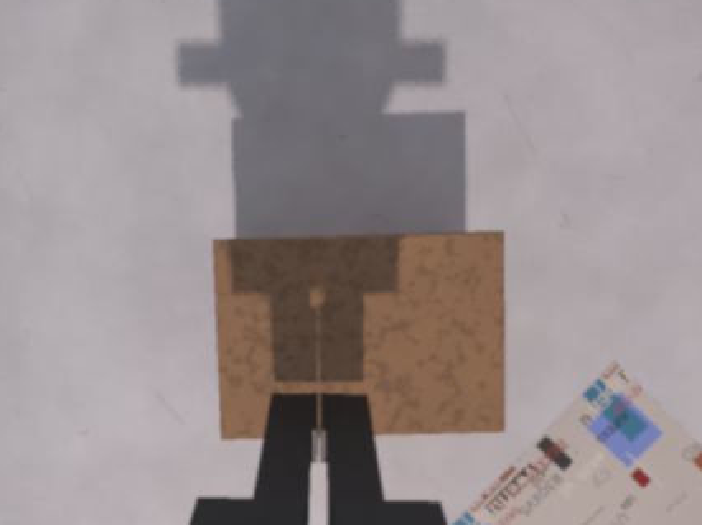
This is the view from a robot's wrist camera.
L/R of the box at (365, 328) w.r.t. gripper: right
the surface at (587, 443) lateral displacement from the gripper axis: 11.4 centimeters to the right
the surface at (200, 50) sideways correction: 4.9 centimeters to the left
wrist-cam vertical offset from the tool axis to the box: 1.9 centimeters up
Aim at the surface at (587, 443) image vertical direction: down
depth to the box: 18.3 centimeters
